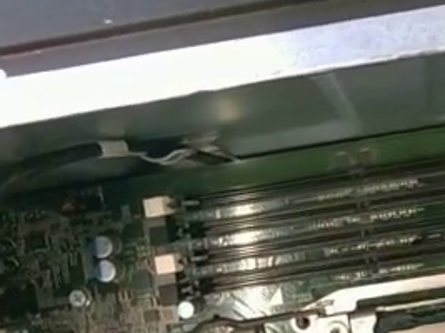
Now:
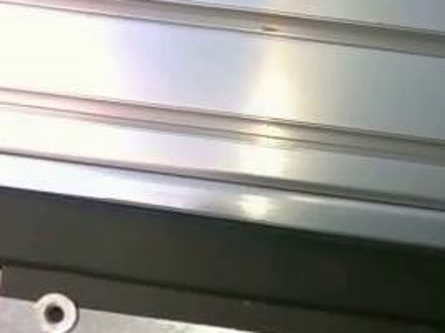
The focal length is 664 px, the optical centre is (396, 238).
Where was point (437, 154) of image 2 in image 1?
hidden
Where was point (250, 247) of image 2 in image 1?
moved
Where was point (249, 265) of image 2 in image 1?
moved
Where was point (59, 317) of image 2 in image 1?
out of view
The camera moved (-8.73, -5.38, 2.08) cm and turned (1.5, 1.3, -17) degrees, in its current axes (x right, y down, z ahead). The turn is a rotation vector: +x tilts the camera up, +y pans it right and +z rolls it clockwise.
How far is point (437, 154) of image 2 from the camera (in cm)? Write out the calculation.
Same point in image 1: hidden, so can't triangulate
Depth by eye ≈ 25.2 cm
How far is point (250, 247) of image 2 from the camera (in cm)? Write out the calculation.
Same point in image 1: it moved, so can't triangulate
Depth by eye ≈ 7.3 cm
